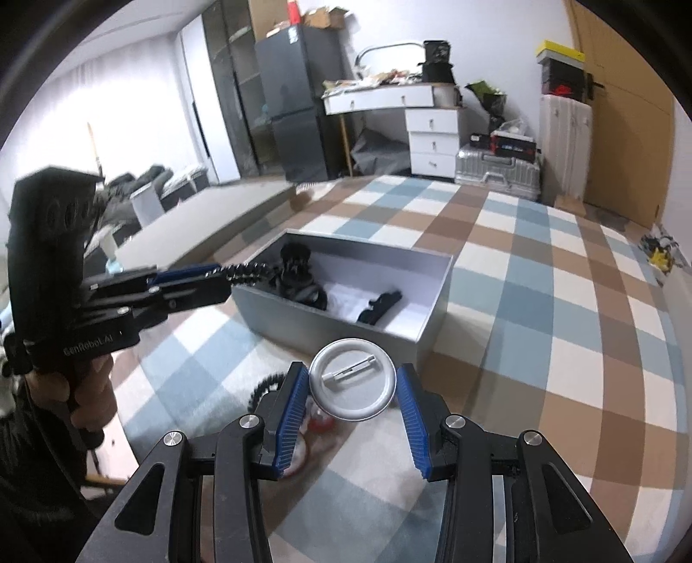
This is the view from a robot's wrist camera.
1. How far would I have to move to get from the surface at (433, 401) to the surface at (531, 261) in a straight line?
approx. 29.8 centimetres
2. How far off is the surface at (402, 147) from whoever took this picture?
approx. 180.7 centimetres
3. Compute the norm of the vector from the surface at (445, 98) to the surface at (481, 442).
approx. 177.7 centimetres
4. Any idea how far the surface at (518, 310) is from the surface at (323, 107)?
approx. 208.0 centimetres
5. Depth comparison between the surface at (433, 401) and the surface at (531, 261): which is farther?
the surface at (531, 261)
6. camera to the surface at (481, 442) distance pls
approx. 6.5 centimetres
